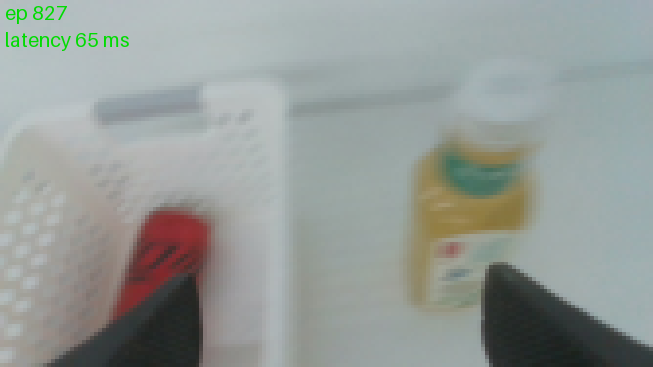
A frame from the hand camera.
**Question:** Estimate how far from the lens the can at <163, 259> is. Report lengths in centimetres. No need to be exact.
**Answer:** 36 cm

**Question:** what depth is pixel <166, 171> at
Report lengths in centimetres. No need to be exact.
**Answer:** 36 cm

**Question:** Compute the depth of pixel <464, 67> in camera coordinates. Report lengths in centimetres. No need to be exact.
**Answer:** 46 cm

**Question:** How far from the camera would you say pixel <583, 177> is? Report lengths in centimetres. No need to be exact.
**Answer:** 40 cm

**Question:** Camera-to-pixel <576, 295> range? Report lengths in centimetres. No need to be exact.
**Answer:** 35 cm

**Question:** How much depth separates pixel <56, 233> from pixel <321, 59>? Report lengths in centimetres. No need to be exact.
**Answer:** 12 cm

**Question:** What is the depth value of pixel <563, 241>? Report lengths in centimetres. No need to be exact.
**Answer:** 37 cm

